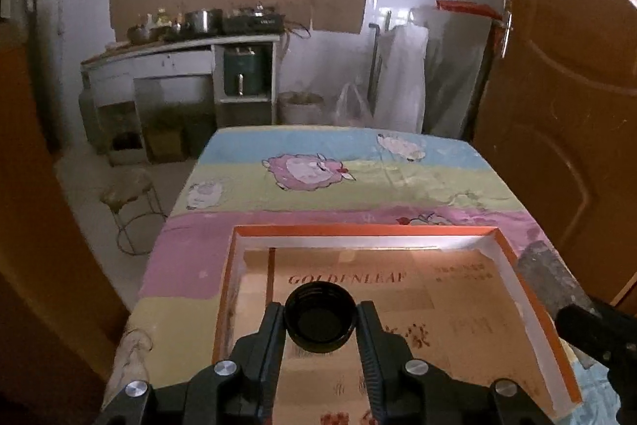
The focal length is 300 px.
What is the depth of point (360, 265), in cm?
30.1
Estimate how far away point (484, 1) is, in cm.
145.5
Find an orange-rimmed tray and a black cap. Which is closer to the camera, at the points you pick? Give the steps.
Orange-rimmed tray: at (542, 322), depth: about 22.8 cm
Black cap: at (319, 324), depth: about 12.2 cm
Depths: 12.2 < 22.8
Closer to the camera: black cap
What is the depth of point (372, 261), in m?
0.306
